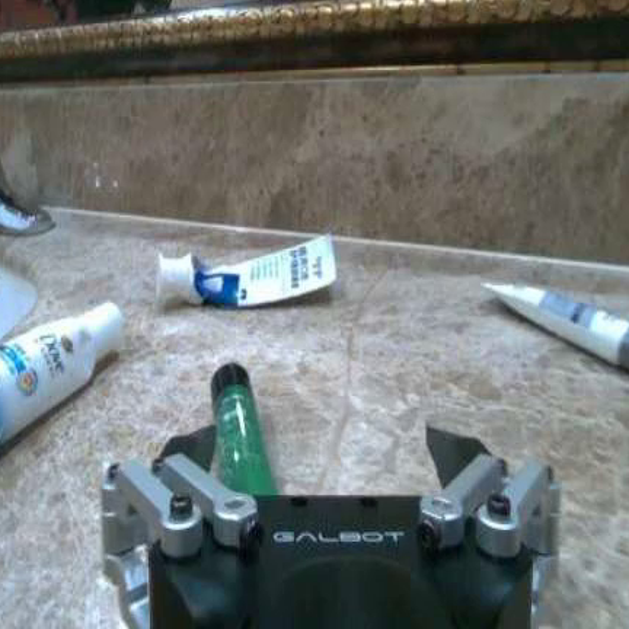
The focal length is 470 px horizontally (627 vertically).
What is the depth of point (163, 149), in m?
0.568
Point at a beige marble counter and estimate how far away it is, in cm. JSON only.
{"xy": [513, 409], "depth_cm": 27.8}
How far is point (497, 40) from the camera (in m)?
0.400
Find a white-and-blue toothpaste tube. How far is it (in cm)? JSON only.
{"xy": [0, 386], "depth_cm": 26.5}
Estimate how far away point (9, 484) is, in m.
0.254
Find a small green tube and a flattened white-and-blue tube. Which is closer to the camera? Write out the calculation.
Small green tube: pixel (239, 428), depth ≈ 24.2 cm
Flattened white-and-blue tube: pixel (252, 277), depth ≈ 41.3 cm
Compare the depths: 24.2 < 41.3
Answer: small green tube
